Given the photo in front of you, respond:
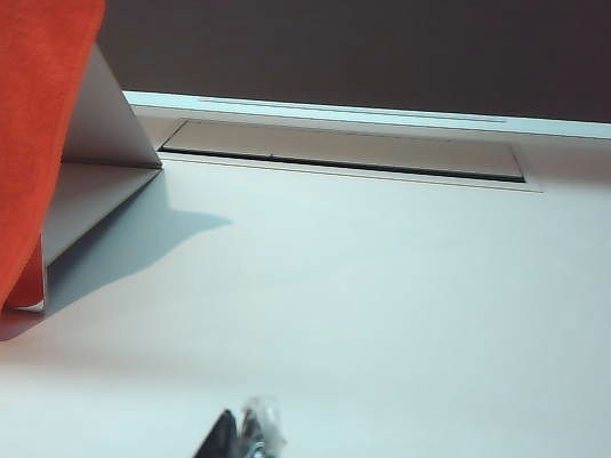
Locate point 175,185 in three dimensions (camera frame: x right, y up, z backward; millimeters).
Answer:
(-122, 41, -482)

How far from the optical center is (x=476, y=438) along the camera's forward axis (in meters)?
0.263

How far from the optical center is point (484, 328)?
1.083 feet

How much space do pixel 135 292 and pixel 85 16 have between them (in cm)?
17.4

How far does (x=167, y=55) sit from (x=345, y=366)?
18.32 inches

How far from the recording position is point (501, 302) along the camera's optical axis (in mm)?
353

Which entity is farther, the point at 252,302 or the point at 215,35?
the point at 215,35

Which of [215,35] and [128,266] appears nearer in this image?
[128,266]

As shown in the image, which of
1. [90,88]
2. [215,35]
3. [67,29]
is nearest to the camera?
[67,29]

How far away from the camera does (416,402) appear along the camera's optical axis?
28.0 cm

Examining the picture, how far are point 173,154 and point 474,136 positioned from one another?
0.336m

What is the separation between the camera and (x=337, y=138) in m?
0.581

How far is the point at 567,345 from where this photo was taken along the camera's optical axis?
320mm

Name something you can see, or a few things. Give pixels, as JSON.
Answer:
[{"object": "mirror", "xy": [101, 118]}]

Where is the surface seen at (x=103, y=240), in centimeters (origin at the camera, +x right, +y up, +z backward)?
(-15.7, -0.9, -40.1)

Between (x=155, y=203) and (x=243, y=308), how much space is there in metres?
0.164

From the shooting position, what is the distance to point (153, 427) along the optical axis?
0.854 ft

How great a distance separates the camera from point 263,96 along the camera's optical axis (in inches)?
24.59
